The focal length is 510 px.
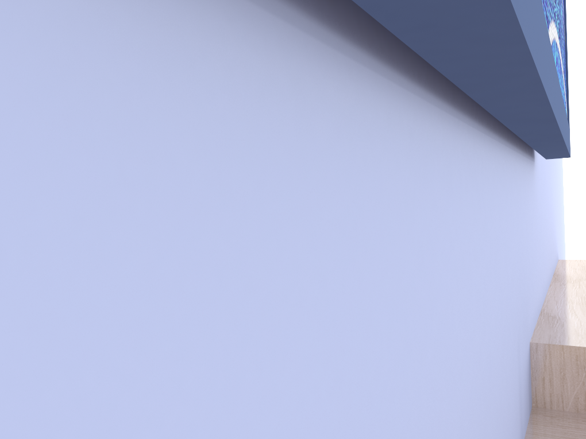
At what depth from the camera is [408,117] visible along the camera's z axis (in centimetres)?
32

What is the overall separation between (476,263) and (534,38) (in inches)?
10.5

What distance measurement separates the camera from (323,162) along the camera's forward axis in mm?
212

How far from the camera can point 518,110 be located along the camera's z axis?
0.45 meters

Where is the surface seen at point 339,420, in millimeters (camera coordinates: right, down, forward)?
(20, 87, 220)

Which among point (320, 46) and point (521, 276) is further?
point (521, 276)

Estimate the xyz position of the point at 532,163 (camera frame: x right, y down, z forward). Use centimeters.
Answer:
(52, -12, 110)

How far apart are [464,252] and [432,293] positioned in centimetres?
11

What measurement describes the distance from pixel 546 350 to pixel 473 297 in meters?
0.57

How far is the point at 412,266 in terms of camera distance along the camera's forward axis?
317 millimetres

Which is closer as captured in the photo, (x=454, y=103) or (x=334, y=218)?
(x=334, y=218)

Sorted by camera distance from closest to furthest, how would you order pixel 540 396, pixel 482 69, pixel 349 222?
pixel 349 222 → pixel 482 69 → pixel 540 396

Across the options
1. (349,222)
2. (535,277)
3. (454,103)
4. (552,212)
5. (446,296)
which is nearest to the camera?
(349,222)

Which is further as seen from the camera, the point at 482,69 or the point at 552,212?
the point at 552,212

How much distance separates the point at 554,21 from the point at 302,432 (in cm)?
62

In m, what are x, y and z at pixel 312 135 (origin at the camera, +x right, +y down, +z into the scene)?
(0.01, -0.03, 0.20)

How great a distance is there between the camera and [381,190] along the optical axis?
10.7 inches

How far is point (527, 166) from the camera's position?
3.29 feet

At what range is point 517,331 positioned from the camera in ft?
2.60

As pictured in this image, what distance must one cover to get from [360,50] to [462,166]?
0.24 m

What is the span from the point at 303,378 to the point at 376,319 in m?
0.08

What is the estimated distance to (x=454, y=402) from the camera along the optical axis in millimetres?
408

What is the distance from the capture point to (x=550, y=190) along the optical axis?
1666 mm
